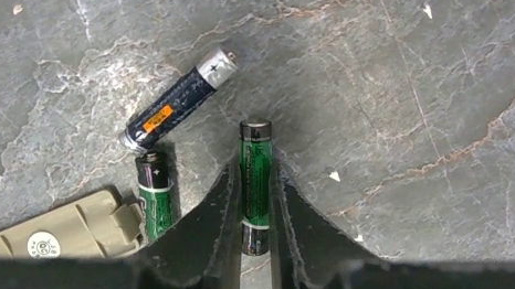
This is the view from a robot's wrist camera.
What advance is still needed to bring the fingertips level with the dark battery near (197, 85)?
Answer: 12mm
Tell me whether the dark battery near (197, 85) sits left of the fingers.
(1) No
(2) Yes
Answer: (2) Yes
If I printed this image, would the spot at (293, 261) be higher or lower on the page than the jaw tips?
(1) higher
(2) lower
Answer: (2) lower
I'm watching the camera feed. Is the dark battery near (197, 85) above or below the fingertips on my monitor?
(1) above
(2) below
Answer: (1) above
